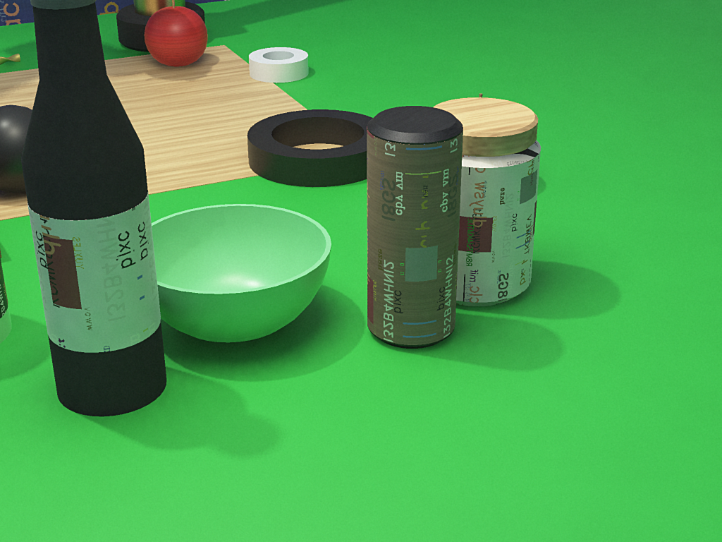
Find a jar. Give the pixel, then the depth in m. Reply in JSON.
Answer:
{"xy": [496, 198], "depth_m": 0.656}

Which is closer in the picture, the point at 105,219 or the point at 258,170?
the point at 105,219

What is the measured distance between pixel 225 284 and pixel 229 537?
9.21 inches

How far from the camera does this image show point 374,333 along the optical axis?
25.76 inches

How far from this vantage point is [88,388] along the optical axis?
0.582 metres

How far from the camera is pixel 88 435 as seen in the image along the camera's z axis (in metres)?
0.575

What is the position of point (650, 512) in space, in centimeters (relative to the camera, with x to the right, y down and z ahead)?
(13.6, 11.3, 51.9)

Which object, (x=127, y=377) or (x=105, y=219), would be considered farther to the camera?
(x=127, y=377)

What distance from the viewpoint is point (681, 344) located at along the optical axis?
65.4cm

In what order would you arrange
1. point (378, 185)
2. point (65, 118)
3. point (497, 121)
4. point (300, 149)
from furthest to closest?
point (300, 149), point (497, 121), point (378, 185), point (65, 118)

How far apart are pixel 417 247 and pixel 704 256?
0.248 metres

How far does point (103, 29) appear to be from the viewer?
1284mm

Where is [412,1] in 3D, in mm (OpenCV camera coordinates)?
(66, -342, 1403)

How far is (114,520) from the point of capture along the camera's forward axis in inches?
20.26

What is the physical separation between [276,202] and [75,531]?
1.250ft

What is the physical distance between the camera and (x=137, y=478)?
54.2 cm

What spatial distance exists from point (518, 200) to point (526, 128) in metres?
0.043

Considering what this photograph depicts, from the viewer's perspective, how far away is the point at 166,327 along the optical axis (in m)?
0.674
